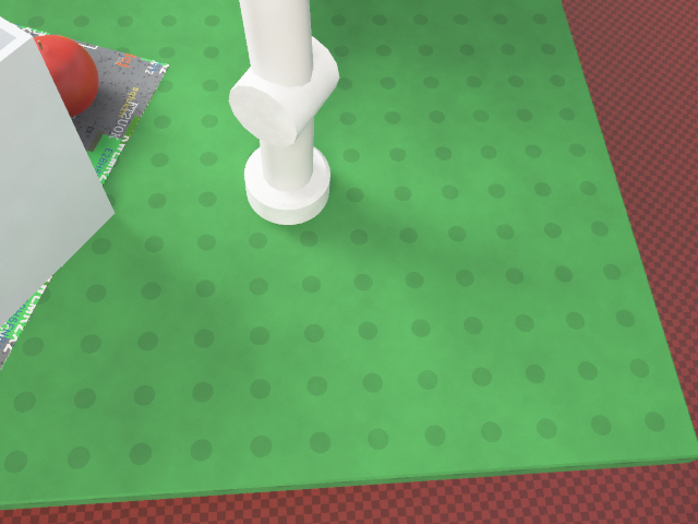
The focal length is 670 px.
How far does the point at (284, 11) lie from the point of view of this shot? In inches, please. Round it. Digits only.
17

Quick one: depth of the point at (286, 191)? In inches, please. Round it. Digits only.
24

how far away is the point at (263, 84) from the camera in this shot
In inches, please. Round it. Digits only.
19

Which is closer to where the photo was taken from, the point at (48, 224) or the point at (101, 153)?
point at (48, 224)

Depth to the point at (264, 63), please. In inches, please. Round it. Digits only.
19

